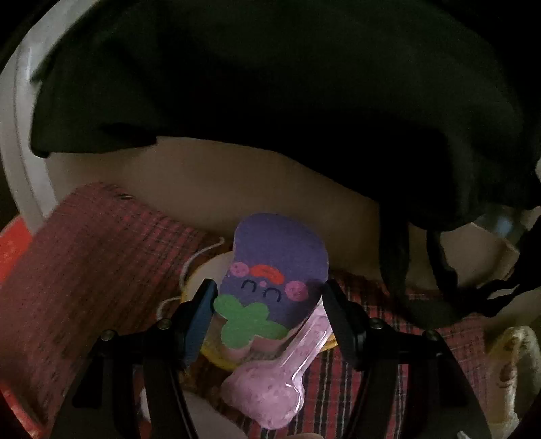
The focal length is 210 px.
- How much farther off is the surface at (x=307, y=187) than the surface at (x=287, y=86) in cm?
- ~7.1 cm
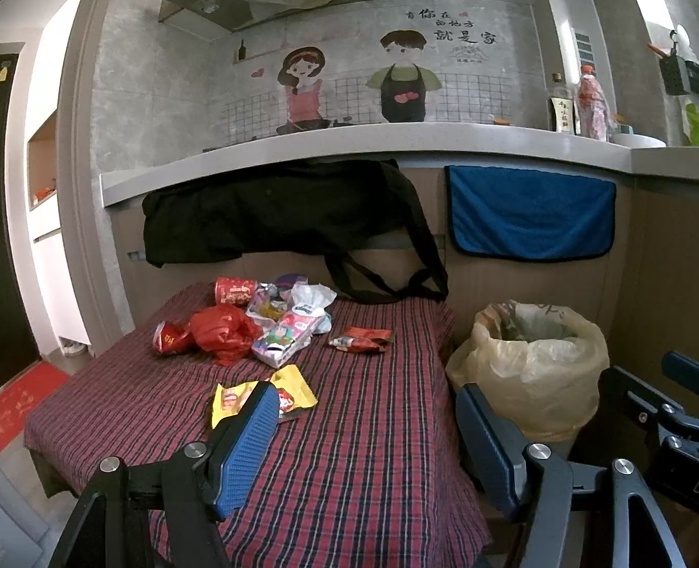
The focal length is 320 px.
- How much farther off is the surface at (x=199, y=110) than the surface at (x=386, y=479) in cm?
- ~86.5 cm
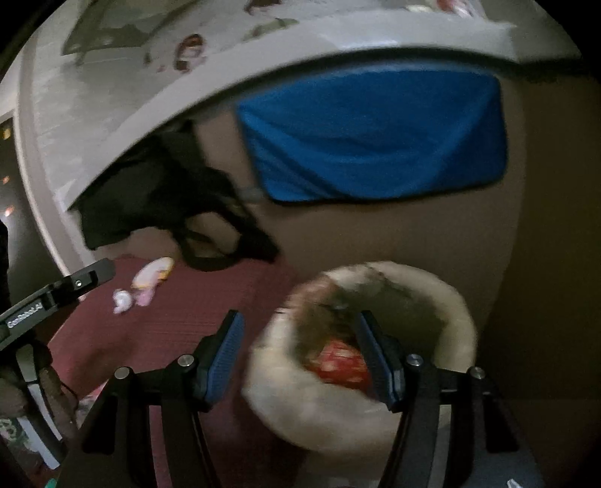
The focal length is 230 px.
- How much farther off is the surface at (x=192, y=304) than the surface at (x=277, y=103) in cm?
- ~8.9 cm
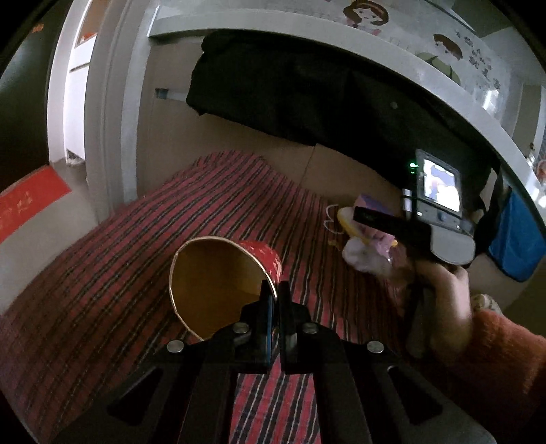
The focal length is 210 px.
- How much farther off is the surface at (x=306, y=236) than the surface at (x=253, y=394) in cm?
- ~16.9 cm
